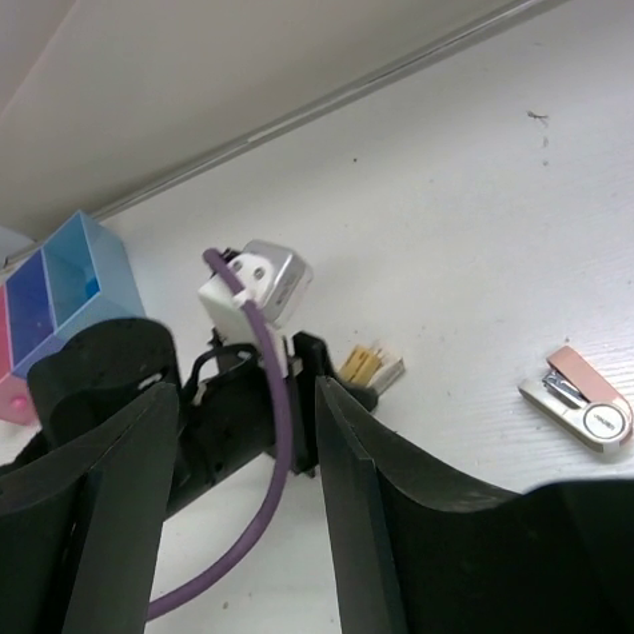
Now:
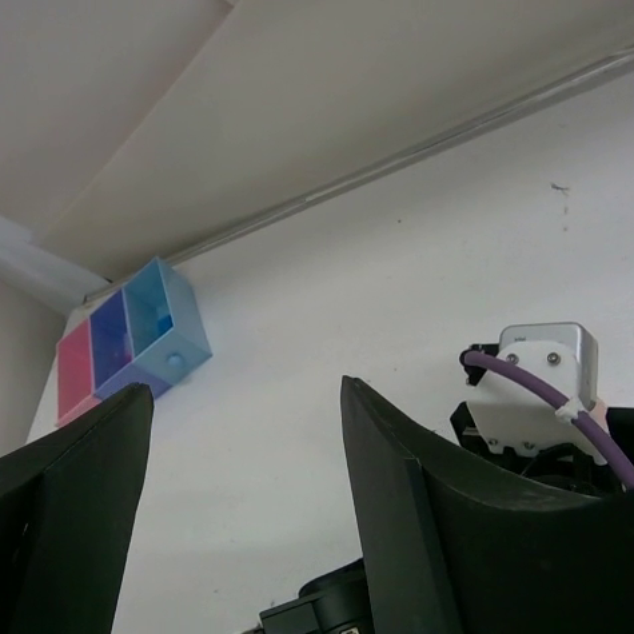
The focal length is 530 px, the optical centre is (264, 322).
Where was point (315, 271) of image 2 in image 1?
[261, 221]
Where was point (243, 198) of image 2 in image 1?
[177, 140]
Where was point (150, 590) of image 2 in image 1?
hidden
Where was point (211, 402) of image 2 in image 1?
hidden
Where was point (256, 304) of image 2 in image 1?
[196, 262]
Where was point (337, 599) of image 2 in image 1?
moved
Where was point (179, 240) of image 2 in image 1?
[107, 192]
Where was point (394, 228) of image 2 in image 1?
[349, 169]
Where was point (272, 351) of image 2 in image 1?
hidden
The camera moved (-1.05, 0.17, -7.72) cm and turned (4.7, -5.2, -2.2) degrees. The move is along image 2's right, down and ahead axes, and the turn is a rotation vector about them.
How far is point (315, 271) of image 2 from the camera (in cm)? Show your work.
Same point in image 1: (261, 221)
Lens distortion: small
Corrected for the turn = (261, 221) rotated by (-4.7, 5.2, 2.2) degrees = (312, 266)
Parallax in y = 266 - 271 = -5 px, too small to triangulate
Estimated depth ≈ 65.6 cm
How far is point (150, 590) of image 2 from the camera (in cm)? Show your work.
Same point in image 1: hidden, so can't triangulate
Estimated depth ≈ 56.3 cm
